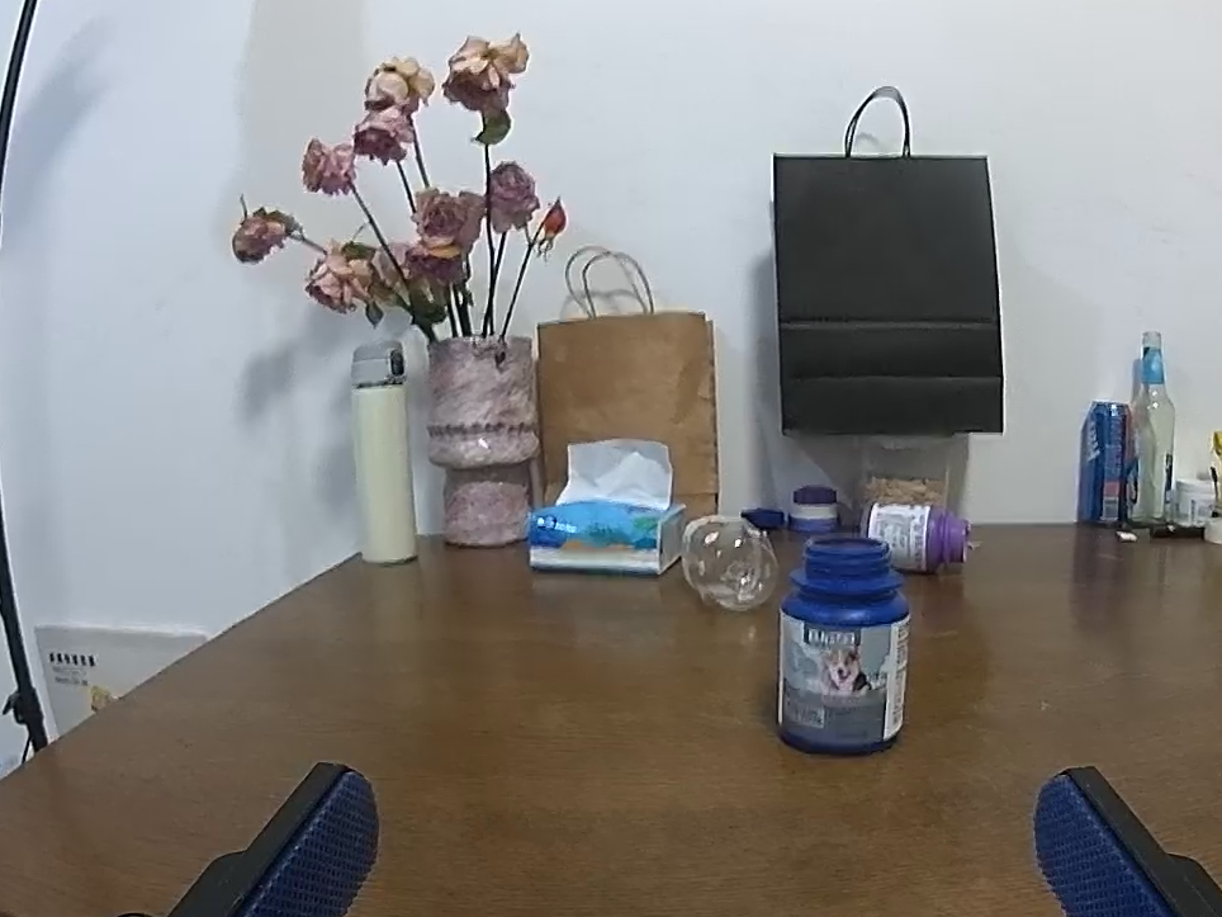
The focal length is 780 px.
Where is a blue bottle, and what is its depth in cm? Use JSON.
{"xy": [846, 614], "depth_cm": 35.2}
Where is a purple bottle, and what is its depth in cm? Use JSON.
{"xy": [923, 534], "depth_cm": 69.8}
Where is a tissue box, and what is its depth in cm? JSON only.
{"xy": [564, 534], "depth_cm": 72.8}
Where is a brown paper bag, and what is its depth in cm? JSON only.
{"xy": [634, 374], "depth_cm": 88.6}
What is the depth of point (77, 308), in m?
0.891
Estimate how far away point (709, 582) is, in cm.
60.5
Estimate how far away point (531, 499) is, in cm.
90.9
